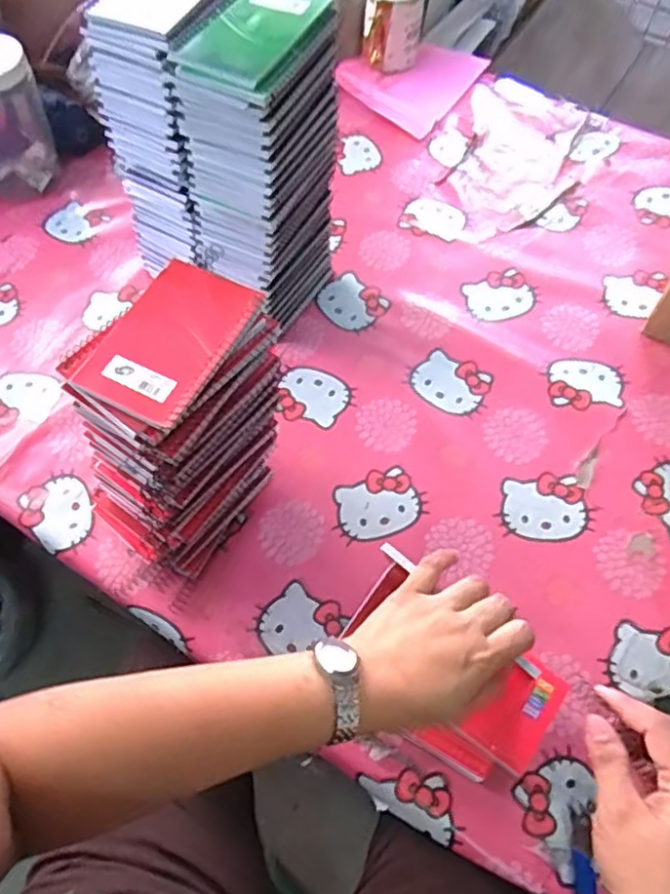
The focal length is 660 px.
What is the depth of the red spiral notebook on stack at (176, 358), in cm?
47.0
